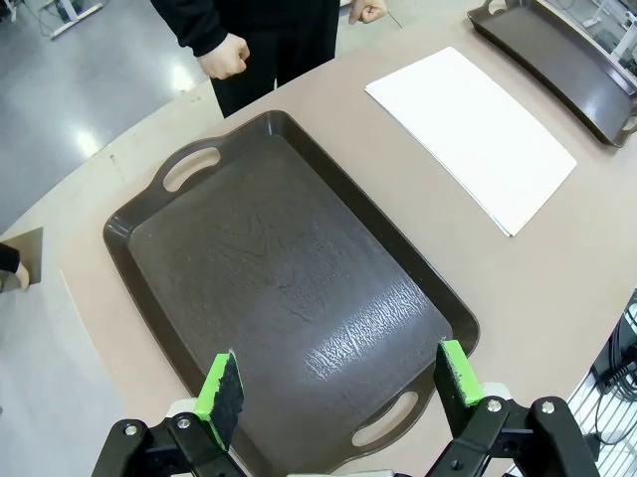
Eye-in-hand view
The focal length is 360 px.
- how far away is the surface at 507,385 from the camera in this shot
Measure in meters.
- Its depth is about 0.358m.
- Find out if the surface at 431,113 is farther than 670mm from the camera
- no
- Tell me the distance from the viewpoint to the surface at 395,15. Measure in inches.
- About 74.8in from the camera.
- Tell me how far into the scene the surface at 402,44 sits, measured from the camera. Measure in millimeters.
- It's roughly 546mm from the lens.
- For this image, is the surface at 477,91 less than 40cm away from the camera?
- no
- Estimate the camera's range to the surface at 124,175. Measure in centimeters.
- It's roughly 150.1cm from the lens.
